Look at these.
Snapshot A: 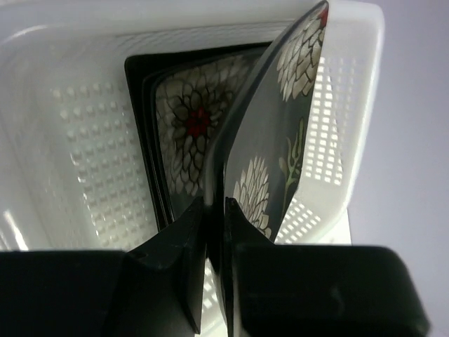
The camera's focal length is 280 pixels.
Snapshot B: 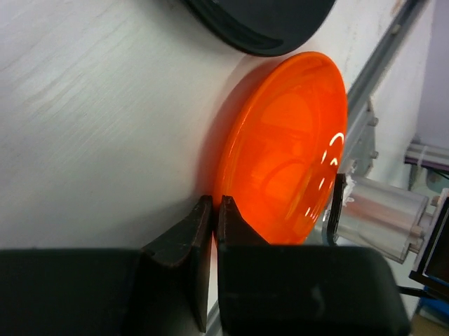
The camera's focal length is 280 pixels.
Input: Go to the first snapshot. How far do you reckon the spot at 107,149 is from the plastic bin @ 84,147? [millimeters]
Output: 18 mm
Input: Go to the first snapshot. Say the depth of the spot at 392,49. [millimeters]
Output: 344 mm
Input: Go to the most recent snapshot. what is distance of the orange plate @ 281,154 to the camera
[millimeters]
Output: 178 mm
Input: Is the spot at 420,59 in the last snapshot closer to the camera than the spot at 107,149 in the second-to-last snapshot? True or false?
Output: false
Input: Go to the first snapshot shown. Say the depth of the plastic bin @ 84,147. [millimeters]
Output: 222 mm
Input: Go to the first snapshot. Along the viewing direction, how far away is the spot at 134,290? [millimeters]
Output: 42 mm
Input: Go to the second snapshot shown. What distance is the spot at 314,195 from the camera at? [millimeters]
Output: 221 mm
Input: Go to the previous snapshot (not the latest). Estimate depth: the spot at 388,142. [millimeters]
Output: 452 mm
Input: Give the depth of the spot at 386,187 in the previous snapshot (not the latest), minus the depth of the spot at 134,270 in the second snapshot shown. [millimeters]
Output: 495 mm
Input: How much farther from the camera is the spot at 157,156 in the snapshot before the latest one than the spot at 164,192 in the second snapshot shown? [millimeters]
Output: 89 mm
